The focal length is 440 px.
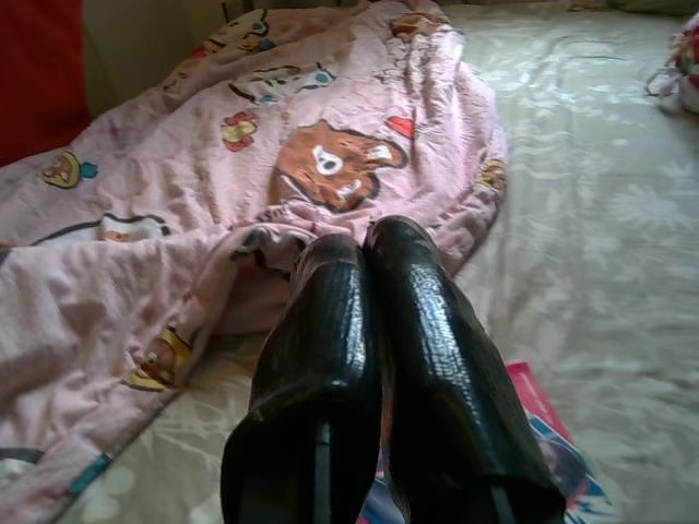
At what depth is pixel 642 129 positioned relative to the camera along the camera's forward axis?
2.163ft

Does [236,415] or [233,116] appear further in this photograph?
[233,116]

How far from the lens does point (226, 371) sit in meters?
0.40

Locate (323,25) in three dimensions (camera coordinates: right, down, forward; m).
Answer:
(-0.051, -0.544, 1.029)

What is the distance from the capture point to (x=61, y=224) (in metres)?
0.56

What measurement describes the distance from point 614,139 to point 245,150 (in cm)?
56.1

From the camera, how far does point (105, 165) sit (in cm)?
67.4

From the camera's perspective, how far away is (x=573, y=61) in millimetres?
864

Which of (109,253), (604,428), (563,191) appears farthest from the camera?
(563,191)

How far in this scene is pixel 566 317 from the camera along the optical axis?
1.370 feet

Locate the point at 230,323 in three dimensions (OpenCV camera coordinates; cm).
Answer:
(-11.0, 6.5, 41.8)

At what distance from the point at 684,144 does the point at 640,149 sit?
0.200ft

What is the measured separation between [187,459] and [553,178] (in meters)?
0.54

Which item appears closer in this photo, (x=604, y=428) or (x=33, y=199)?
(x=604, y=428)

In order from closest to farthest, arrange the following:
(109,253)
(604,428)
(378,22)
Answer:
(604,428)
(109,253)
(378,22)

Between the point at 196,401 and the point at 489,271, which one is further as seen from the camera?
the point at 489,271

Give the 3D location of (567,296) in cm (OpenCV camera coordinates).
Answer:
(22.3, 4.1, 43.6)

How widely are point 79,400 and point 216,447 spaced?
130 mm

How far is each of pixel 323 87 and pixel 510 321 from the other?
0.59 m

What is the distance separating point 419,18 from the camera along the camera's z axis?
0.97 metres

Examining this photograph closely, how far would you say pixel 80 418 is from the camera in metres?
0.36

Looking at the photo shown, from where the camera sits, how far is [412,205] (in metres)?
0.53

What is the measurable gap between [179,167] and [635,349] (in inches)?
24.20
